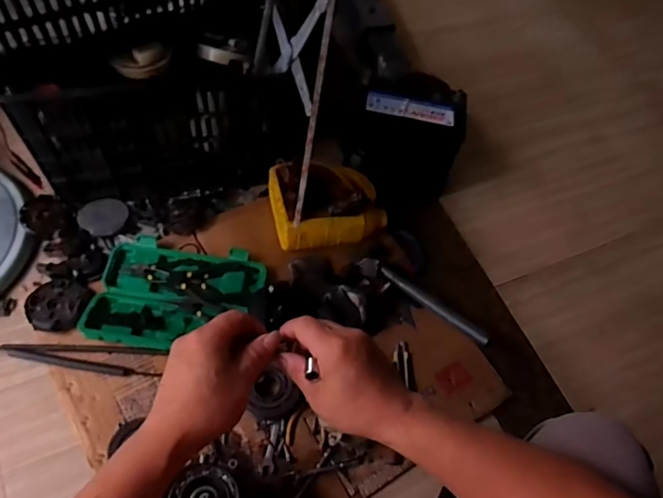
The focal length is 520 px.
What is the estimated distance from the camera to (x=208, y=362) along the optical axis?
0.39 m

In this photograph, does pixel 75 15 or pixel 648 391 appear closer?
pixel 75 15

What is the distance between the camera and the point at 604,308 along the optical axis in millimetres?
1128

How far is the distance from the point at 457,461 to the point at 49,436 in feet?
2.46

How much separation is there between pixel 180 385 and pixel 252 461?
538 mm

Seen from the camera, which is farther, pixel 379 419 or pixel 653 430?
pixel 653 430

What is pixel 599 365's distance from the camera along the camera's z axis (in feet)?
3.71

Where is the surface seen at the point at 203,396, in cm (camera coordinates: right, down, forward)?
(-9.5, 11.2, 38.2)

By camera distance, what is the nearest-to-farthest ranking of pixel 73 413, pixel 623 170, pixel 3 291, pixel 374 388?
pixel 374 388
pixel 73 413
pixel 3 291
pixel 623 170

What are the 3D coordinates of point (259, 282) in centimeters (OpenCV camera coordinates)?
(-14.1, 7.3, 103.3)

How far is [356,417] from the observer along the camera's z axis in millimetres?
408

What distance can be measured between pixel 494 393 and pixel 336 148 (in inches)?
25.75

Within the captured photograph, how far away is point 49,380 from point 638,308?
3.912ft

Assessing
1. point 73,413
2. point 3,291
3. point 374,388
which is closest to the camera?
point 374,388

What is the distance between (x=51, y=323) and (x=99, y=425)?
0.675 ft

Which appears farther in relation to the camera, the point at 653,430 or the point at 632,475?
the point at 653,430

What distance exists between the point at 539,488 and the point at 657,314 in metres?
0.93

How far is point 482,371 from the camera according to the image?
0.98 metres

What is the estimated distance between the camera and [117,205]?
43.74 inches

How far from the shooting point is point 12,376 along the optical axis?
909 millimetres

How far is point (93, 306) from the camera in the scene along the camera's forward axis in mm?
959

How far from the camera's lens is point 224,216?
3.658 ft

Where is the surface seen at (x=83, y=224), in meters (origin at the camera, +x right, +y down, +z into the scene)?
(-0.494, -0.041, 1.076)
